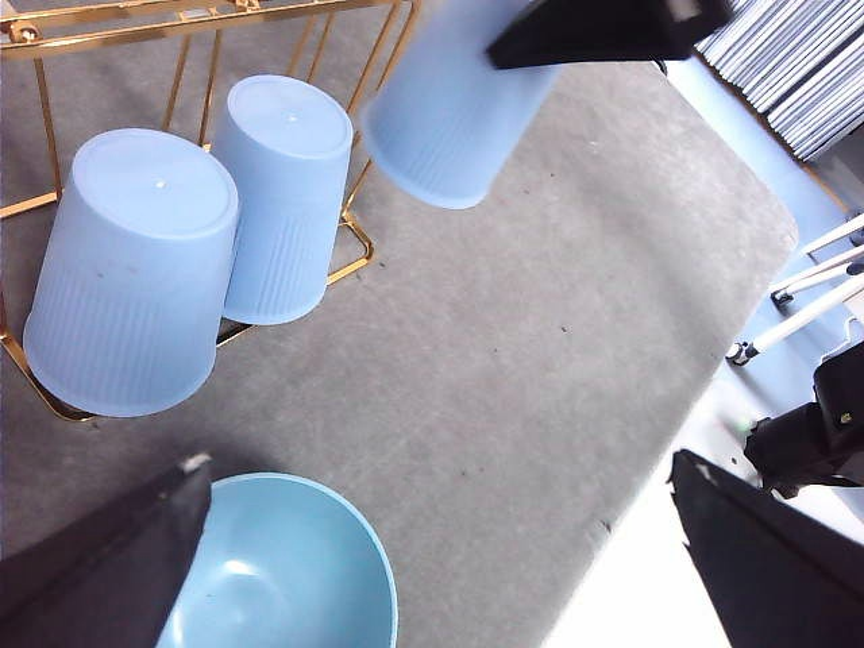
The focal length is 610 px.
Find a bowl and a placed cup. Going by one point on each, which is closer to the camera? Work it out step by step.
Bowl: at (289, 570), depth ≈ 30.9 cm
Placed cup: at (122, 327), depth ≈ 24.0 cm
Depths: 24.0 < 30.9
Closer: placed cup
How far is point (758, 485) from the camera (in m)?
0.524
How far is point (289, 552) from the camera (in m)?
0.309
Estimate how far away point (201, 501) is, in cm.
11.9
